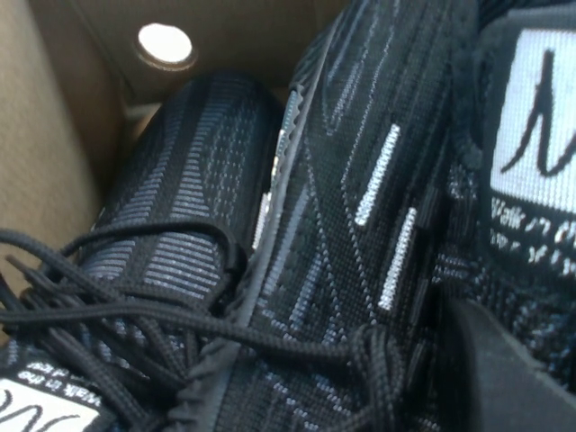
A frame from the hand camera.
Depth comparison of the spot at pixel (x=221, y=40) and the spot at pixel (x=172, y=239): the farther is the spot at pixel (x=221, y=40).
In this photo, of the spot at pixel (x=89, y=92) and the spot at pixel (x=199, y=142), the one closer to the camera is the spot at pixel (x=199, y=142).
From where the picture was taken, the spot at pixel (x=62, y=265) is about 14.7 cm away.
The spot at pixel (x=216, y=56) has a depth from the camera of 25.4 cm.
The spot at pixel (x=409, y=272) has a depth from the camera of 12.1 cm.
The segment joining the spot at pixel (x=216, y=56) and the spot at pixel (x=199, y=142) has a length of 6.9 cm.
